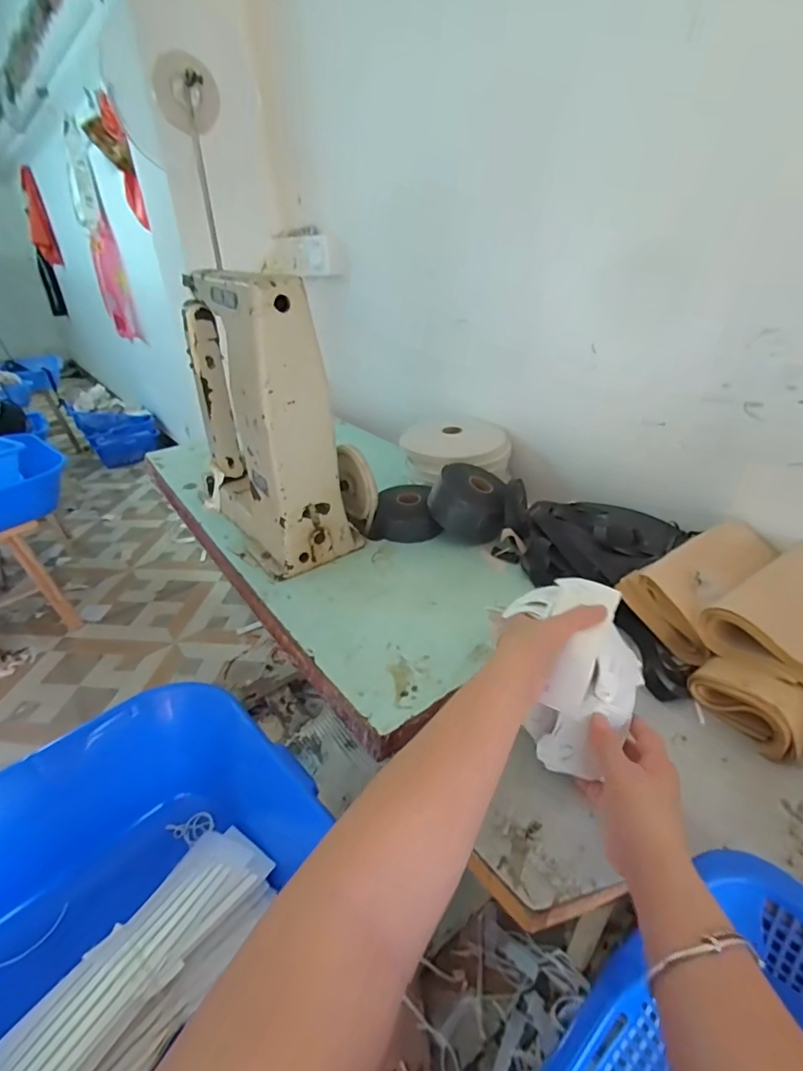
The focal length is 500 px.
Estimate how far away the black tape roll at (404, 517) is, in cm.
85.5
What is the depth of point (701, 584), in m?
0.607
